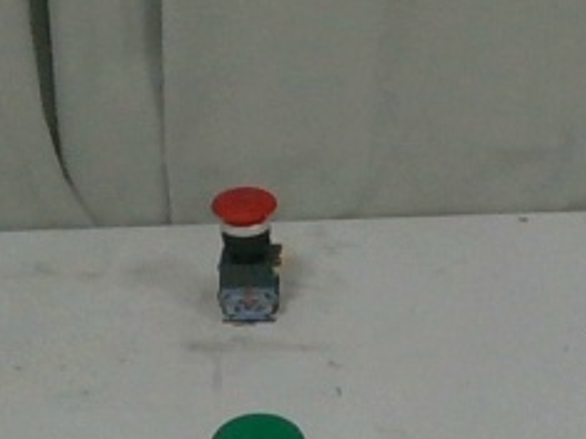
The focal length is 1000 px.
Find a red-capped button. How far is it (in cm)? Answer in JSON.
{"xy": [243, 208], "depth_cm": 56.9}
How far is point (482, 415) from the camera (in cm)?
51.9
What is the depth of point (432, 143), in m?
0.668
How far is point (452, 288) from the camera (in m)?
0.629
